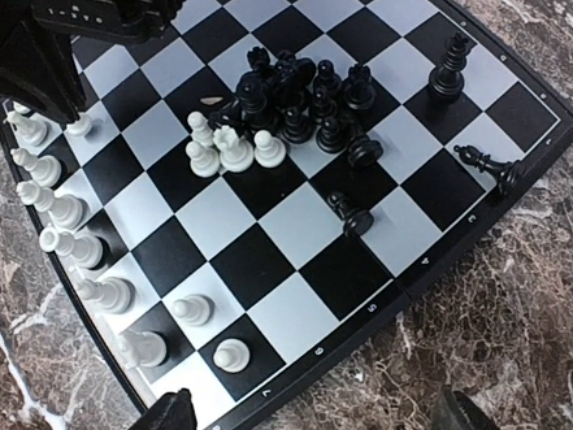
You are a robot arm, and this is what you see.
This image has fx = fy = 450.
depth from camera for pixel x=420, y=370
~20.6cm.

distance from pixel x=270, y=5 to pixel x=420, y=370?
~22.4cm.

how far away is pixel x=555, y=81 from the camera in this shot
~23.1cm.

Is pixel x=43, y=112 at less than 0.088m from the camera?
No.

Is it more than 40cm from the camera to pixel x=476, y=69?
No.

